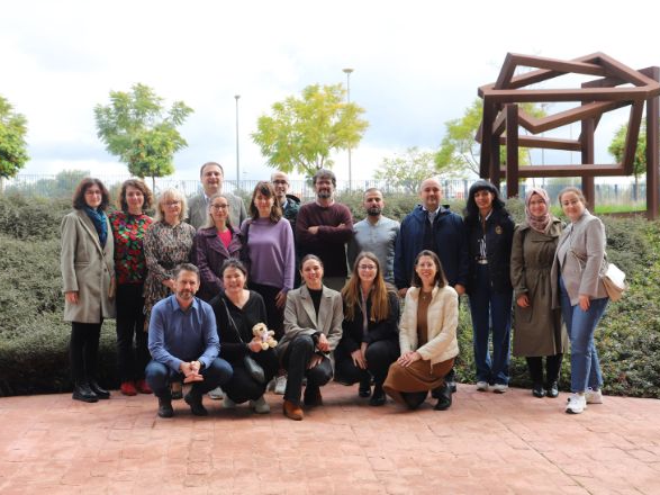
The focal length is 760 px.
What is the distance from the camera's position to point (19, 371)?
22.8 ft

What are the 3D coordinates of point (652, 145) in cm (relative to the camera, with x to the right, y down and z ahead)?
(577, -182, 1368)

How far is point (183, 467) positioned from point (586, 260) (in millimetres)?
3523

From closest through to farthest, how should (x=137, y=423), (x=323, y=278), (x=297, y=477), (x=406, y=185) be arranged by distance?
(x=297, y=477) → (x=137, y=423) → (x=323, y=278) → (x=406, y=185)

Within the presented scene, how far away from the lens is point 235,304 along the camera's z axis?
614 cm

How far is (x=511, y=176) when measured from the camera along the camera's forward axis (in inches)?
499

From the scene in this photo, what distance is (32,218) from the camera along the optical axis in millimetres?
12078

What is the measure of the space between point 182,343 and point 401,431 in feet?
6.03

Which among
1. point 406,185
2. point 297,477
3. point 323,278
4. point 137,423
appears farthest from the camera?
point 406,185

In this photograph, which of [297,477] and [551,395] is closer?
[297,477]

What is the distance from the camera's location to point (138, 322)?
6768mm

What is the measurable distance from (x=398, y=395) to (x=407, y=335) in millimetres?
485

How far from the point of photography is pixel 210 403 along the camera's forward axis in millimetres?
6442

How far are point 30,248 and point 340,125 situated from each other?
86.4 feet

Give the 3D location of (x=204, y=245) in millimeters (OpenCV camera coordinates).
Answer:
(-1083, -14, 6503)

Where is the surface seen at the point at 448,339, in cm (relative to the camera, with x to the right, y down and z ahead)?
(94, 73, 609)

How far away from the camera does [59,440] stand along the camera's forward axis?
5252mm

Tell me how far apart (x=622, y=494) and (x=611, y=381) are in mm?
3192

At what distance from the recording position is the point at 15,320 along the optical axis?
838 cm

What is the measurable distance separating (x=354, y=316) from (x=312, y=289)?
17.1 inches

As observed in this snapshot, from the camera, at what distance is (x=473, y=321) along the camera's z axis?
682 cm

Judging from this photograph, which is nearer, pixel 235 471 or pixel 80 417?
pixel 235 471

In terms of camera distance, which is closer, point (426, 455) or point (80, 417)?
point (426, 455)
